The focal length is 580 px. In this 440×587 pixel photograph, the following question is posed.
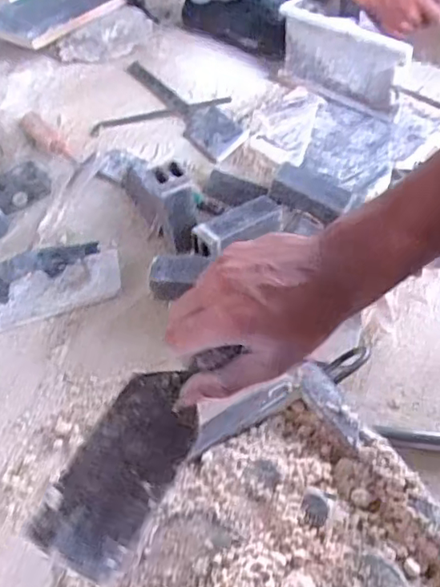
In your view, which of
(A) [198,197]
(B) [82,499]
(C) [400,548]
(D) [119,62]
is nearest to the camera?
(B) [82,499]

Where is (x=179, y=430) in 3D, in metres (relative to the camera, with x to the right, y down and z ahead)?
(-0.026, 0.089, 0.381)

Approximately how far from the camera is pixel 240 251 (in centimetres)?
36.0

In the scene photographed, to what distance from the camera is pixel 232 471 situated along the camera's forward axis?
0.429 metres

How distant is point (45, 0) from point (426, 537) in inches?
41.94

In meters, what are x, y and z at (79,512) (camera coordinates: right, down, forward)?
(-0.080, 0.125, 0.338)

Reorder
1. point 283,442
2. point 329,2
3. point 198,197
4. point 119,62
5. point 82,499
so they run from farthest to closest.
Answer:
1. point 119,62
2. point 329,2
3. point 198,197
4. point 283,442
5. point 82,499

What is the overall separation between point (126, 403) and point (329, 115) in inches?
25.34

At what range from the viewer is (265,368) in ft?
1.190

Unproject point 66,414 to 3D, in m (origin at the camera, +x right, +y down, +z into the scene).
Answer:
(-0.158, 0.124, 0.609)

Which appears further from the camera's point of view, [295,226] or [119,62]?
[119,62]

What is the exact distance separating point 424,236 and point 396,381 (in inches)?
11.08

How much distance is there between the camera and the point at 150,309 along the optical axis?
0.683 m

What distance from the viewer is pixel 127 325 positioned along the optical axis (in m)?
0.676

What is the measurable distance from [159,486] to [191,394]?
6.2 centimetres

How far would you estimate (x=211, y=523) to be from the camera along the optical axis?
1.330 feet

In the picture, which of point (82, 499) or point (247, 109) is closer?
point (82, 499)

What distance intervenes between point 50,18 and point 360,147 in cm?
60.4

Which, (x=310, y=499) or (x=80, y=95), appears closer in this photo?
(x=310, y=499)

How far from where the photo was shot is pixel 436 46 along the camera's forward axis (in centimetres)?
89.6

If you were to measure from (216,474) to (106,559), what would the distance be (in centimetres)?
10.6

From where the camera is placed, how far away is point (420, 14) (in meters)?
0.848

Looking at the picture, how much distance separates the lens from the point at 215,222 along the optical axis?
0.691 meters
